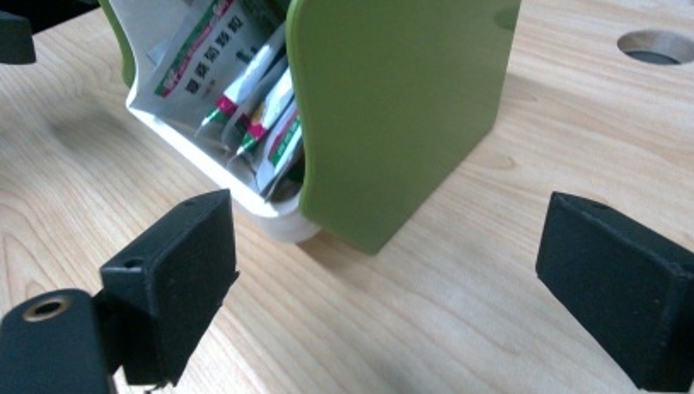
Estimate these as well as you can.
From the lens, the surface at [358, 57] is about 10.5cm away.
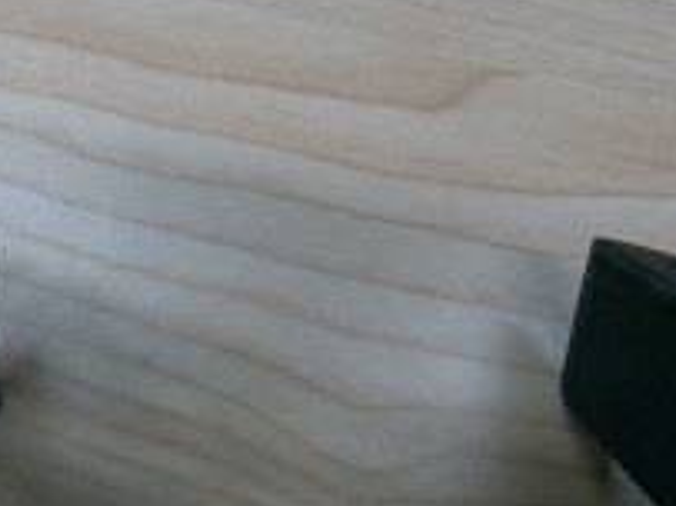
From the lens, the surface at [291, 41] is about 13.1cm away.
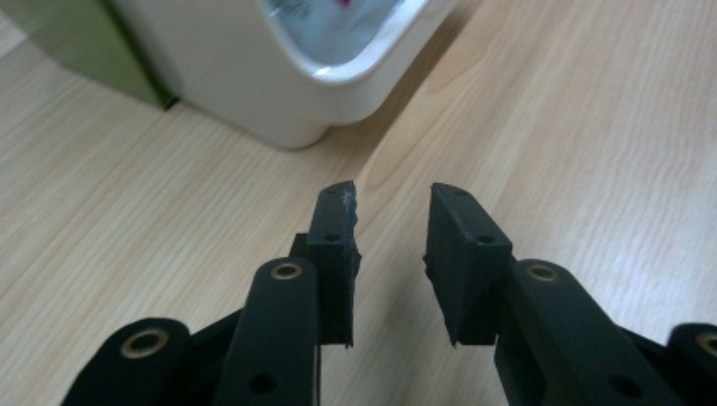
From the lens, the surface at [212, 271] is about 14.5cm away.
